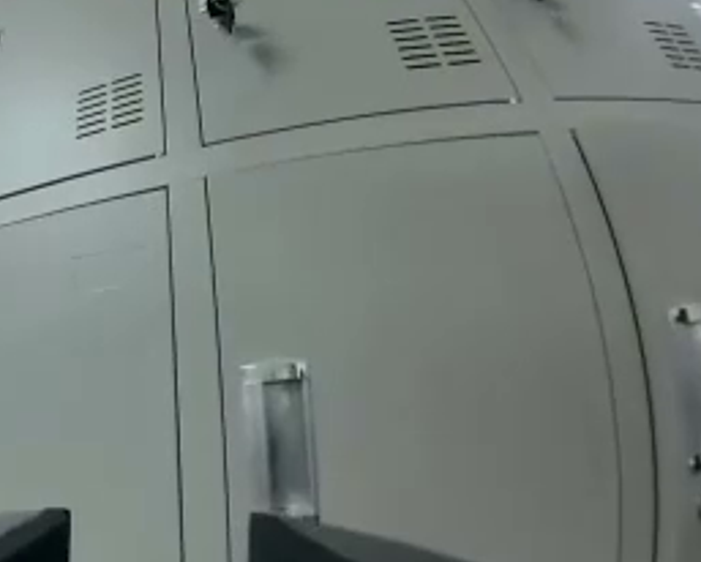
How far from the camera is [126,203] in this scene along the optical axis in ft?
0.937

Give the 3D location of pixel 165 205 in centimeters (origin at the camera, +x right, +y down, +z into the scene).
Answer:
(-13.4, -6.0, 28.8)

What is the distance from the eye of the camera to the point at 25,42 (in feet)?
1.116

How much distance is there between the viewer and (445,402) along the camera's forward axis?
0.266m

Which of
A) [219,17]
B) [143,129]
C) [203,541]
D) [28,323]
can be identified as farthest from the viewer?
[219,17]

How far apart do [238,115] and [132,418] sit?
24.9 cm

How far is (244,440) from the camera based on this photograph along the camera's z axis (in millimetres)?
244

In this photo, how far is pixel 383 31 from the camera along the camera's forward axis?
0.359 meters

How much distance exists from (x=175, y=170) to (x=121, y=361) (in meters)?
0.155

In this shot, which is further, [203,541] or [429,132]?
[429,132]

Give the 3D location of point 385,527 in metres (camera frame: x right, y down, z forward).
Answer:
(0.031, 0.144, 0.238)

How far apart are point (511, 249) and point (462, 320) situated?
62mm

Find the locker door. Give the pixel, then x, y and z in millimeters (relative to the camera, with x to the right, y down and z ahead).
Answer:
(418, 326), at (43, 28, 279)

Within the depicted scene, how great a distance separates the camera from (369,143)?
1.046ft

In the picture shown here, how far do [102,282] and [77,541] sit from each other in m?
0.193

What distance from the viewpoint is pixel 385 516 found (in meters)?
0.240

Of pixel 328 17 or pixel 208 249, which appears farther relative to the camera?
pixel 328 17

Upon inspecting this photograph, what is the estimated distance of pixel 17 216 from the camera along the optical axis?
273 millimetres
